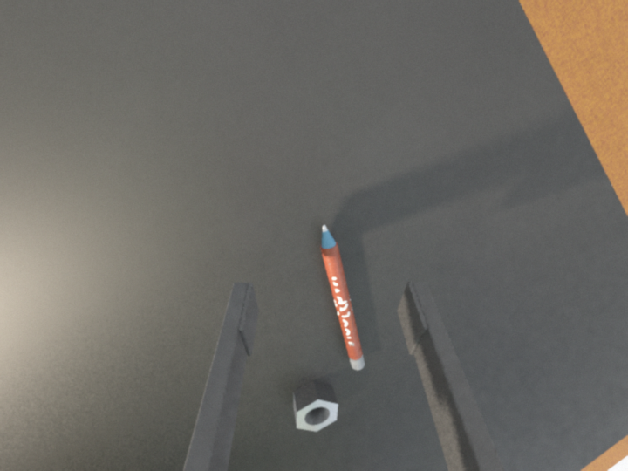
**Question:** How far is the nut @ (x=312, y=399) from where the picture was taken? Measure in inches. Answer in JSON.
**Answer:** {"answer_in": 7.9}

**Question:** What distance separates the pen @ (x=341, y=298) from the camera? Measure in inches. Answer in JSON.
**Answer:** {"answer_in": 6.9}

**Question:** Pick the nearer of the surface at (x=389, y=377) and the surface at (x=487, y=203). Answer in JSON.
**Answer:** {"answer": "surface at (x=487, y=203)"}

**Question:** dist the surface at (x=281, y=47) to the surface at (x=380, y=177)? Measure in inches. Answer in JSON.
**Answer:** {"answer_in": 3.3}

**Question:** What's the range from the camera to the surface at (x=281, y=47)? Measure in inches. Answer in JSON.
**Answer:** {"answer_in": 4.9}

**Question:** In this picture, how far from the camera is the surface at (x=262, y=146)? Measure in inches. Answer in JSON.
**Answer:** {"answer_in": 5.5}

